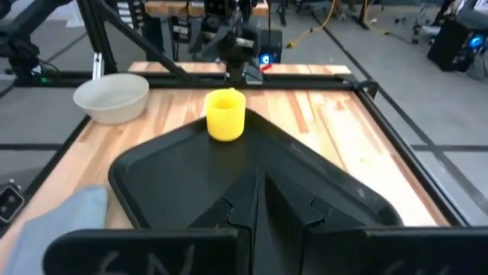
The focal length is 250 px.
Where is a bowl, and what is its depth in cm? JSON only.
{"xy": [110, 96], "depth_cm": 65.8}
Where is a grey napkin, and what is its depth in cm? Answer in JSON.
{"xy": [78, 214], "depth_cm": 37.5}
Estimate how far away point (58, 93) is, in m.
2.343
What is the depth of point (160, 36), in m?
1.771
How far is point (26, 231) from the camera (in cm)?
36.4
